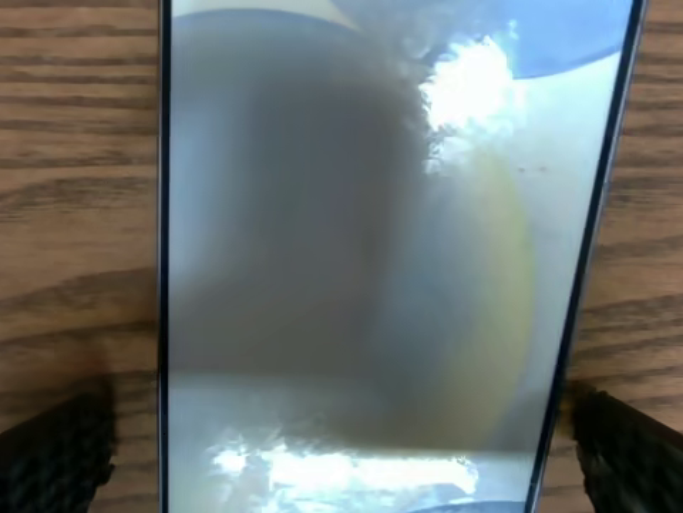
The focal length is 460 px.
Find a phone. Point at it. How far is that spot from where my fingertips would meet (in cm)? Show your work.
Where the fingertips would meet: at (327, 421), depth ≈ 9.5 cm
Phone: at (389, 128), depth ≈ 8.3 cm
Forward = object depth − fingertip depth = 8.3 − 9.5 = -1.2 cm
Right of the fingertips ≈ 1.1 cm
Down from the fingertips ≈ -5.7 cm
Total distance = √(forward² + right² + down²) = √((-1.2)² + 1.1² + (-5.7)²) = 5.9 cm
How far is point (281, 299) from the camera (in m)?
0.090
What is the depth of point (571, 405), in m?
0.095
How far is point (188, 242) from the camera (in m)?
0.087
